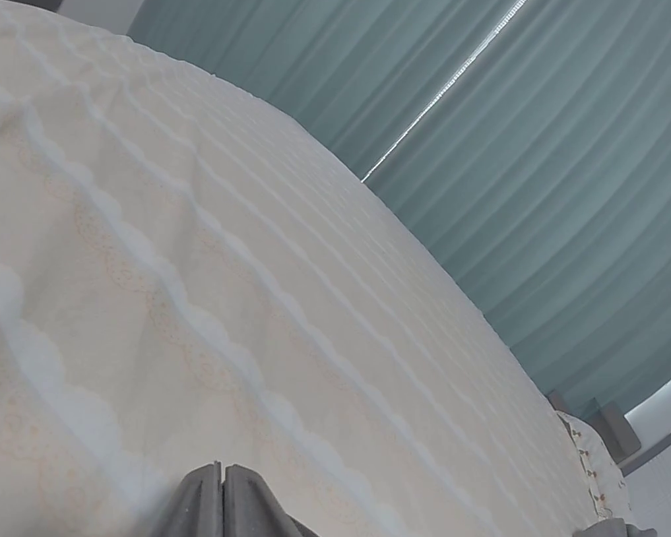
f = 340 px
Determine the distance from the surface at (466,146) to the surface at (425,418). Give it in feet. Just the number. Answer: 4
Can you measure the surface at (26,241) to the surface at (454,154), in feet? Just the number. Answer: 5
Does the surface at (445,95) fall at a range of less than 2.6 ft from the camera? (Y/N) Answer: N
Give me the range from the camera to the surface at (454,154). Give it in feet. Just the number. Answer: 5
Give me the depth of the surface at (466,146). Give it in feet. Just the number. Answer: 4
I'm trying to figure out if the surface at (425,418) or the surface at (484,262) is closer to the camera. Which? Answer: surface at (425,418)
